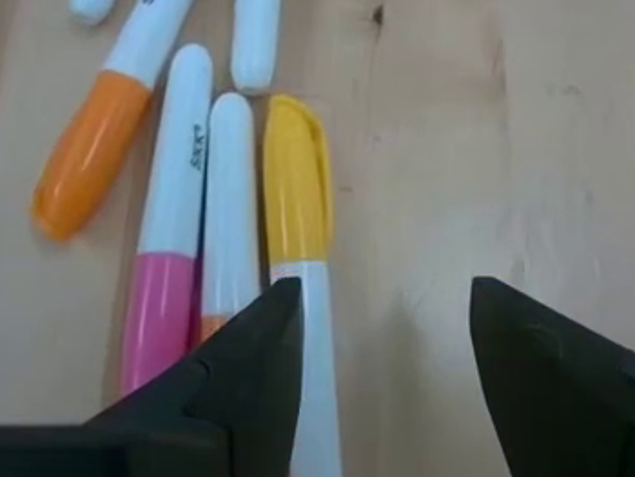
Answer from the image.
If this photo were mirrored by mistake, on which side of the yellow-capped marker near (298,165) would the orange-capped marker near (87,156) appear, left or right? right
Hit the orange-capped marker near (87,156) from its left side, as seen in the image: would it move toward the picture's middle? yes
